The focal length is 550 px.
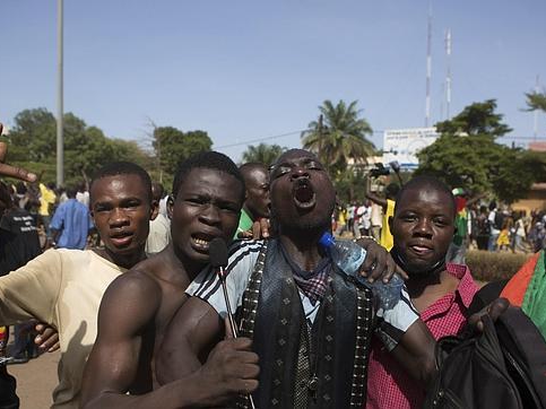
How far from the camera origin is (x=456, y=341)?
192 centimetres

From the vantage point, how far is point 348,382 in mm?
1973

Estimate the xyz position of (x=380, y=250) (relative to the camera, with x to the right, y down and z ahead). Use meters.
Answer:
(0.41, 0.18, 2.10)

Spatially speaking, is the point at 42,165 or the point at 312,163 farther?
the point at 42,165

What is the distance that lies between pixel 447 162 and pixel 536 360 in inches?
1364

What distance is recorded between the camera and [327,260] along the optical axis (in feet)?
6.77

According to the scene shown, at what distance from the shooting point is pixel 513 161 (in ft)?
96.2

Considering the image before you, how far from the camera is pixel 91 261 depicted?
2682 mm

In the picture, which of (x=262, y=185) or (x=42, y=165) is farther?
(x=42, y=165)

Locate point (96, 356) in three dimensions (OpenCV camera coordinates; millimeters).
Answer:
(-579, 500, 1825)

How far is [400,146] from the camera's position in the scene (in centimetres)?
5252

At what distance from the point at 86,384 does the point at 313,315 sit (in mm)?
793

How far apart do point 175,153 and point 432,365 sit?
5184 centimetres

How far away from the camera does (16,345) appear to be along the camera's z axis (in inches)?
245

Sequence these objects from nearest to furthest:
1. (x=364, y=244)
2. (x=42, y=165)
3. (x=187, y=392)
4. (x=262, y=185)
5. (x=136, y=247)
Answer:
(x=187, y=392) → (x=364, y=244) → (x=136, y=247) → (x=262, y=185) → (x=42, y=165)

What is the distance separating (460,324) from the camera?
2422mm

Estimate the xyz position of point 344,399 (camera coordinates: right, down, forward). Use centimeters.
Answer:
(25, 69, 196)

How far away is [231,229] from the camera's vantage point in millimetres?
2156

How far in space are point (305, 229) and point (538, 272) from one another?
0.99 meters

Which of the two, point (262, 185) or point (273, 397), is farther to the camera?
point (262, 185)

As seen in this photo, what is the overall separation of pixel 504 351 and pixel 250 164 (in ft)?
11.3

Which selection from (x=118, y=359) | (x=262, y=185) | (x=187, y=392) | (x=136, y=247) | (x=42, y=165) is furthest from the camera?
(x=42, y=165)

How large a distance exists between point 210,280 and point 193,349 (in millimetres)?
245
